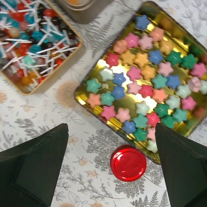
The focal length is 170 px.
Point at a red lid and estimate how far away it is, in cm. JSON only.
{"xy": [128, 163], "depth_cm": 29.1}
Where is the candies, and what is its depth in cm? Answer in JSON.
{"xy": [22, 43], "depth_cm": 25.9}
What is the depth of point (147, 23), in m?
0.26
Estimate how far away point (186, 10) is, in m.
0.28
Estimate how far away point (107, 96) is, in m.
0.27
